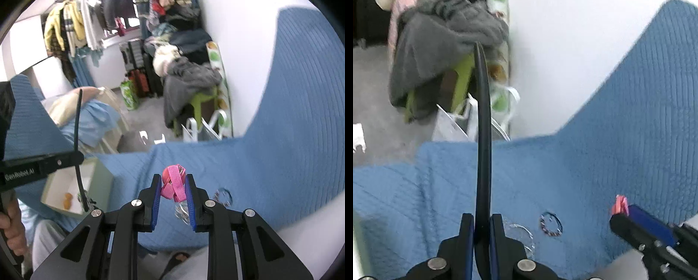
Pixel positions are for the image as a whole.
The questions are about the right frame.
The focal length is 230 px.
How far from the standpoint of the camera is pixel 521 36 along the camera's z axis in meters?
0.872

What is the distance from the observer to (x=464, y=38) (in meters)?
0.631

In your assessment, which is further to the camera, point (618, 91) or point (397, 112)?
point (397, 112)

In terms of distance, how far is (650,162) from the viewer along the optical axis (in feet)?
1.357

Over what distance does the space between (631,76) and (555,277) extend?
0.471 meters

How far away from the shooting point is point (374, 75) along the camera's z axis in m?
1.066

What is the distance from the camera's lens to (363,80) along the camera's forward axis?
1013 mm

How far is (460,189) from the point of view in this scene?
0.405 m

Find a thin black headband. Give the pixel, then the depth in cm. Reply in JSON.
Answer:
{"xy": [484, 125], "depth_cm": 10.6}

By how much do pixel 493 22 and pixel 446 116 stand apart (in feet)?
1.199

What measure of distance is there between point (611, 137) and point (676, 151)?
0.156 m

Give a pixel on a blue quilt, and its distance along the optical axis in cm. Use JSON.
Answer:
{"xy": [650, 140], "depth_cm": 41.6}

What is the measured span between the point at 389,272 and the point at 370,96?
3.328ft

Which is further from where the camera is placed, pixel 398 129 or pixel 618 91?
pixel 398 129

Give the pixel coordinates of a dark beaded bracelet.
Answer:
[551, 224]

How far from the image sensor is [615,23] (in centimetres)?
51.8

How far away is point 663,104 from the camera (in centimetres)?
39.2

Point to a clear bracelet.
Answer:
(522, 233)

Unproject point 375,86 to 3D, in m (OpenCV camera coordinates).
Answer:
(-0.788, -0.315, 1.021)

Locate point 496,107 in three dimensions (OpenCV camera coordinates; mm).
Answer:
(-115, -132, 924)

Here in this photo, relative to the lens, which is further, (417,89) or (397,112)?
(397,112)
